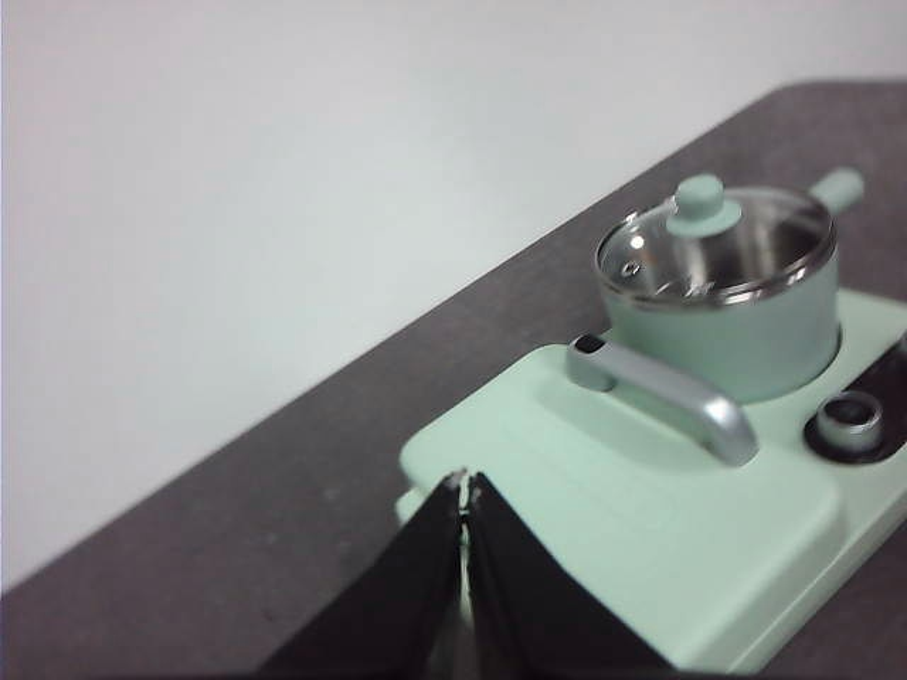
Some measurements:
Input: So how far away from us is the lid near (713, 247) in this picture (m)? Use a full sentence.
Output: The depth of the lid near (713, 247) is 0.438 m.
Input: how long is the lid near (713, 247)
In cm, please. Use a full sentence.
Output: The longest side of the lid near (713, 247) is approximately 15.6 cm.
